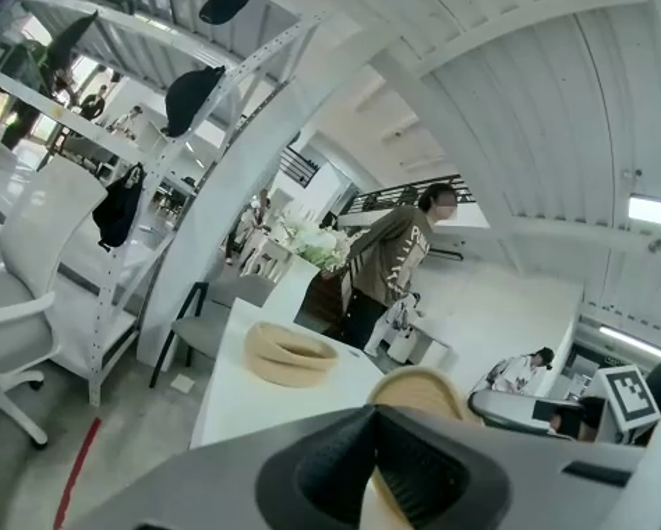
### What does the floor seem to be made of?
The floor seems to be made of concrete.

### Estimate depth: the surface at (490, 292).
about 2.85 m

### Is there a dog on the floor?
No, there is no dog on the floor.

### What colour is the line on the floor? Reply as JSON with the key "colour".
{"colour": "red"}

### checking depth order, the surface at (463, 300) or the surface at (538, 216) nearer the camera?
the surface at (538, 216)

### Which of the surface at (566, 324) and the surface at (340, 211) is the camera farther from?
the surface at (340, 211)

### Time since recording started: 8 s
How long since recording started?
8 seconds

### the spot at (292, 354) further than 0.2 m from cam
Reply YES or NO.
YES

